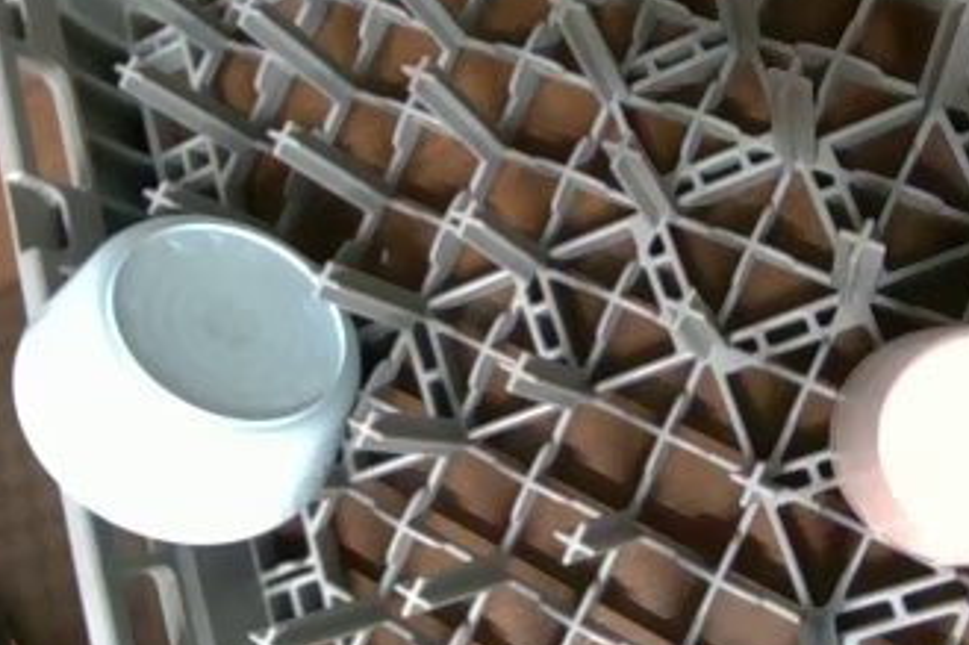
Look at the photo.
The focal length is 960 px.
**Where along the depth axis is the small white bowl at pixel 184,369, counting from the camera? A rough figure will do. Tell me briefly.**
The small white bowl at pixel 184,369 sits about 30 cm away.

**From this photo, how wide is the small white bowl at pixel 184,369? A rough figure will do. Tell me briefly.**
The small white bowl at pixel 184,369: about 11 cm.

